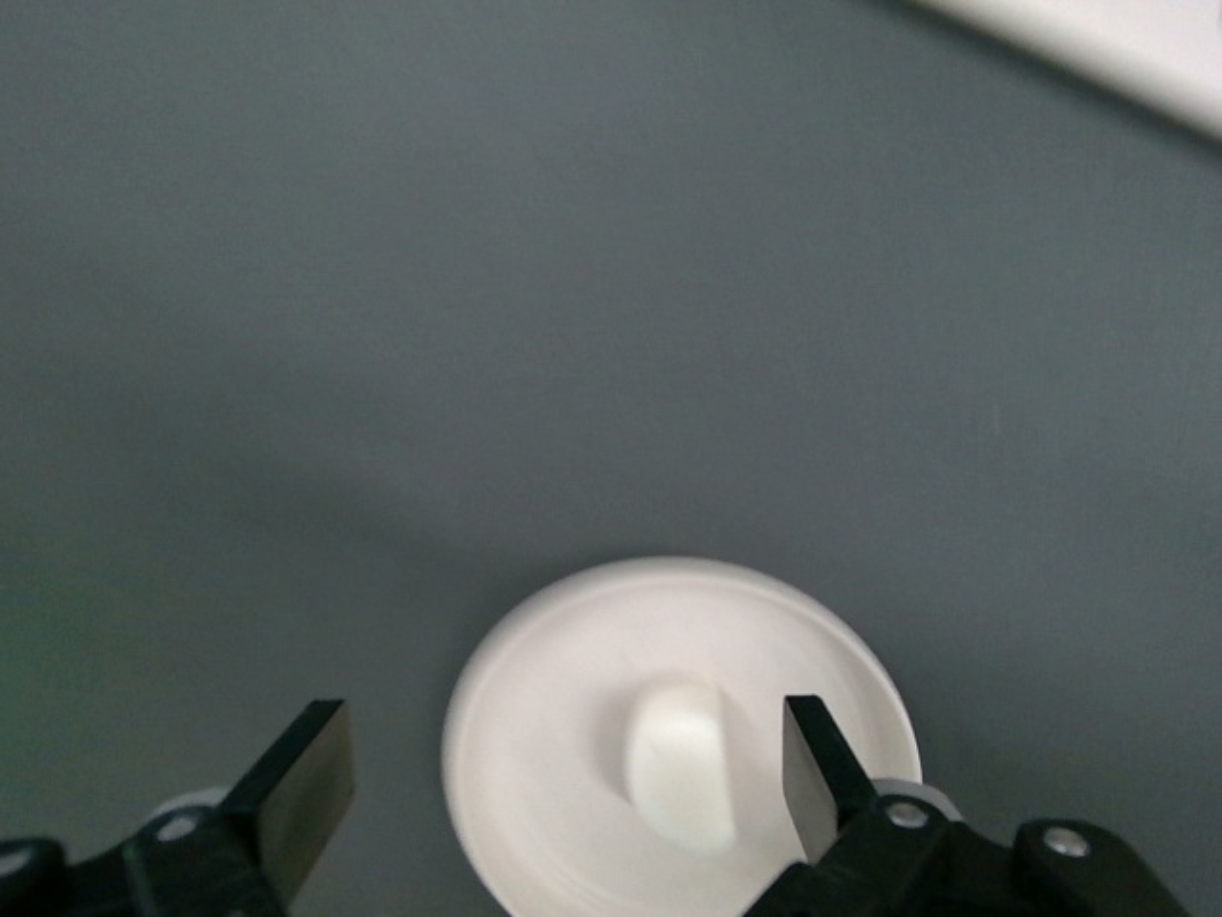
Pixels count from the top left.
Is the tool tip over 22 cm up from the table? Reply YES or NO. NO
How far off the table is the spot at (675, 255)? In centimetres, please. Its height is 0 cm.
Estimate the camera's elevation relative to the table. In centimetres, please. The camera is at 31 cm.
